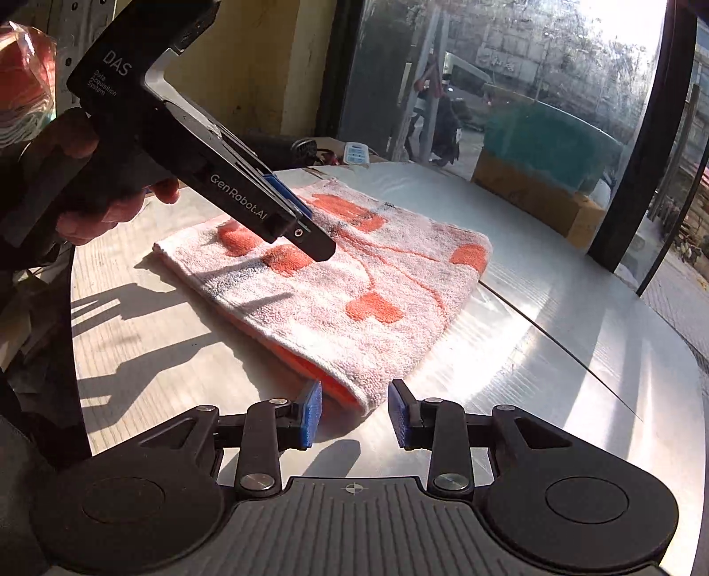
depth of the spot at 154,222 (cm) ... 29.5
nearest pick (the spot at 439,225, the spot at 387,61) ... spot at 439,225
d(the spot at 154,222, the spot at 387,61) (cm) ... 69.6
